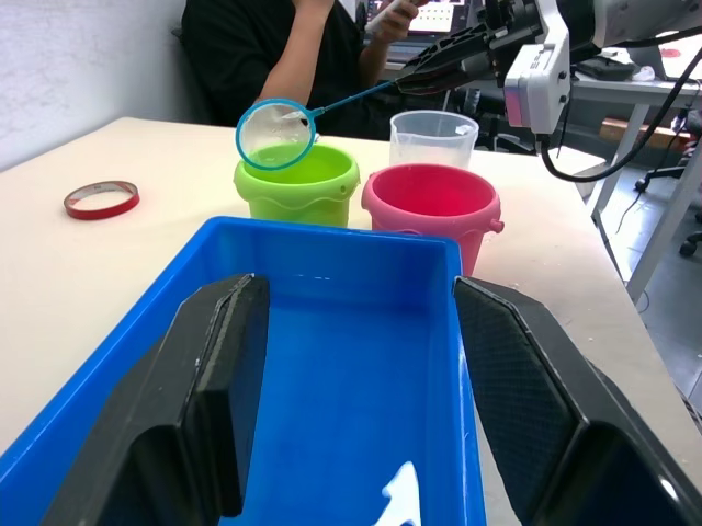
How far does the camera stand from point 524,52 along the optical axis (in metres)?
0.220

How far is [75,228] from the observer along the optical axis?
45.2 centimetres

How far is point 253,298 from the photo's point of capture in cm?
7.8

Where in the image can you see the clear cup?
(433, 136)

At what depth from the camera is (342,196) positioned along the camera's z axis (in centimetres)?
34.4

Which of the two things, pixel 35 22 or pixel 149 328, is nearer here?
pixel 149 328

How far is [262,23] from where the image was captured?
856 millimetres

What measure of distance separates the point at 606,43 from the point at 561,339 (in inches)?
9.84

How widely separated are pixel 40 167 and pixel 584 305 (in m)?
0.674

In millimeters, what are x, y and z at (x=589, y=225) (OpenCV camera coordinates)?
(256, -43, 454)

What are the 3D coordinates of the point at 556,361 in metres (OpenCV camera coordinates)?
(0.030, 0.014, 0.062)

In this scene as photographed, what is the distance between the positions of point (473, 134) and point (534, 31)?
0.085m

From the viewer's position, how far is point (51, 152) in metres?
0.622

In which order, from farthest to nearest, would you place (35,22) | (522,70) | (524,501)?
(35,22), (522,70), (524,501)

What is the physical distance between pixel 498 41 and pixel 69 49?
0.710m

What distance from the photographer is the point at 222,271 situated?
325mm

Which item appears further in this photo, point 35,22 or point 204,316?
point 35,22

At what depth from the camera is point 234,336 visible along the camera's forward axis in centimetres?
6.6
